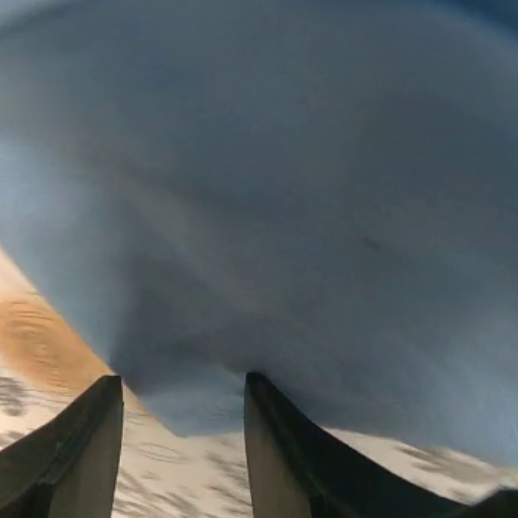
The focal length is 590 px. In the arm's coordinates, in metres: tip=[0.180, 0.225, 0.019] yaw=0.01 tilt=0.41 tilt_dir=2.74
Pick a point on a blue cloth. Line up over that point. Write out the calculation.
Blue cloth: pixel (307, 172)
Where the gripper would land: (194, 364)
Gap right in the picture ≈ 0.023 m
Gap up in the picture ≈ 0.060 m
Picture right, in the arm's axes = (cos(yaw), sin(yaw)) = (cos(0.01), sin(0.01)) = (1.000, 0.010)
Picture up, in the arm's axes = (-sin(yaw), cos(yaw)) = (-0.010, 1.000)
Move = gap right × picture right + gap up × picture up = 0.023 × (1.000, 0.010) + 0.060 × (-0.010, 1.000) = (0.022, 0.060) m
Goal = tip + move = (0.180, 0.225) + (0.022, 0.060) = (0.202, 0.285) m
Distance to move = √(0.022² + 0.060²) = 0.064 m
Lined up to begin with (within 0.02 m)? 0.064 ≥ 0.02, so no
